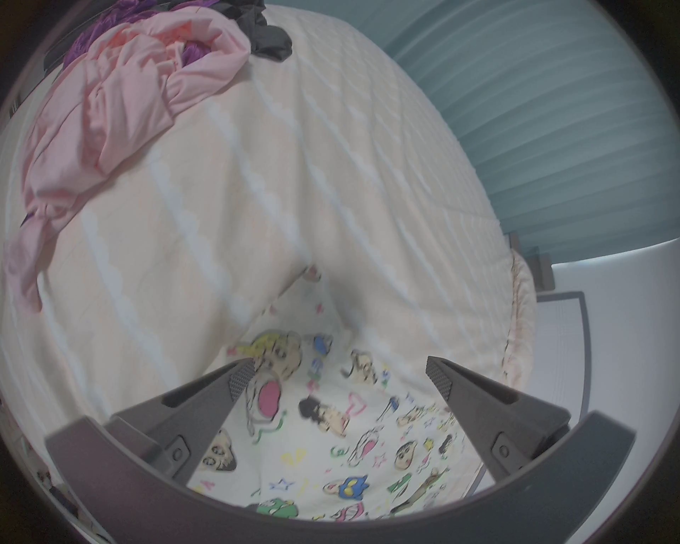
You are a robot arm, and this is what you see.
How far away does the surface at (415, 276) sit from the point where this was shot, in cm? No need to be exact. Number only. 25
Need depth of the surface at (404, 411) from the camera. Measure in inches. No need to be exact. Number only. 7
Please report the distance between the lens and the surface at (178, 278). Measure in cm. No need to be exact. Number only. 11
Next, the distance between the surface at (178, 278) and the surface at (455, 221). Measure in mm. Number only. 487
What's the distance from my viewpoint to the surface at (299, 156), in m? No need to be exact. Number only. 0.17
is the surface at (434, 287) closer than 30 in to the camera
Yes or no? Yes.
